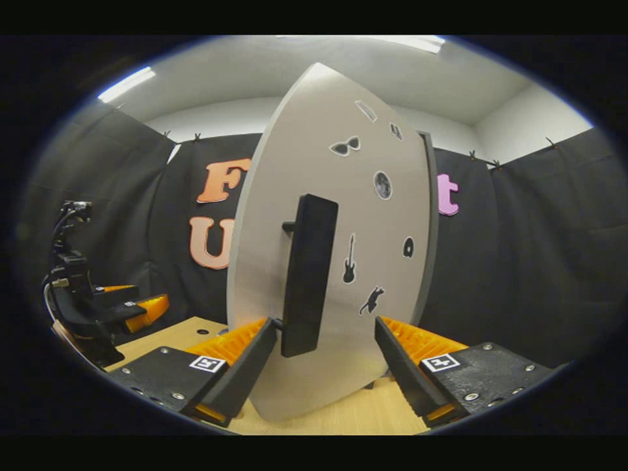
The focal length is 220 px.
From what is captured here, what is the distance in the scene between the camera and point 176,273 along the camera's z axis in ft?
2.837

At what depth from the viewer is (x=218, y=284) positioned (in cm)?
86.7

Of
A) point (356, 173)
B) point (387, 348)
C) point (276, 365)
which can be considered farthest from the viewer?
point (356, 173)

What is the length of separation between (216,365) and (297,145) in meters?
0.195

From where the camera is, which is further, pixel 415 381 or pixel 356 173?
pixel 356 173

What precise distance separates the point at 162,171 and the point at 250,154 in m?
0.521

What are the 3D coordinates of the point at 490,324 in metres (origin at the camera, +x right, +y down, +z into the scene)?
(0.953, 0.545, 0.710)

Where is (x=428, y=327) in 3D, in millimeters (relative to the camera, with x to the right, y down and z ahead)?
(542, 499, 792)

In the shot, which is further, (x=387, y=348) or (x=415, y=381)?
(x=387, y=348)

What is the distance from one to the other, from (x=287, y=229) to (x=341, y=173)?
0.098 m

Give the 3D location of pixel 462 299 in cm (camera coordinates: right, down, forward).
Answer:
(72.9, 35.9, 78.6)

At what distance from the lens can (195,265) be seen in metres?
0.864

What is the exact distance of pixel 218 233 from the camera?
855 millimetres

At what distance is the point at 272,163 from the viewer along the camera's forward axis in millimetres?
159

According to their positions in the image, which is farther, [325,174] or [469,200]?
[469,200]

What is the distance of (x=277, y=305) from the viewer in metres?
0.157

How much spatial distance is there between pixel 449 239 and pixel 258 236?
1002 millimetres

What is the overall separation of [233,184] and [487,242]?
1302 millimetres

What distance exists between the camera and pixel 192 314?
2.846ft

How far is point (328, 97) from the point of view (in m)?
0.203

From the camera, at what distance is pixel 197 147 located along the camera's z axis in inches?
34.50

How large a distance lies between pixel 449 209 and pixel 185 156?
1418 millimetres

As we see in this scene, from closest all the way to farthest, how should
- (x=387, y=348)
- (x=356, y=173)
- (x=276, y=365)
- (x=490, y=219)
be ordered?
(x=387, y=348), (x=276, y=365), (x=356, y=173), (x=490, y=219)
